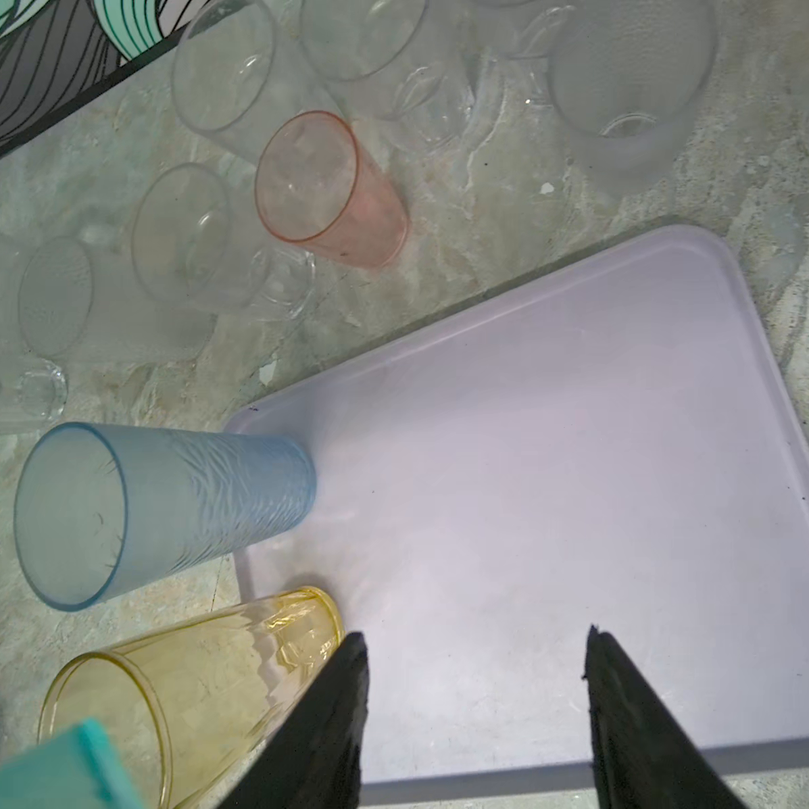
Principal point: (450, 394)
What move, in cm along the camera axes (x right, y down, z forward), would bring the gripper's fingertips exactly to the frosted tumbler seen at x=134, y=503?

(-15.0, -0.6, 10.9)

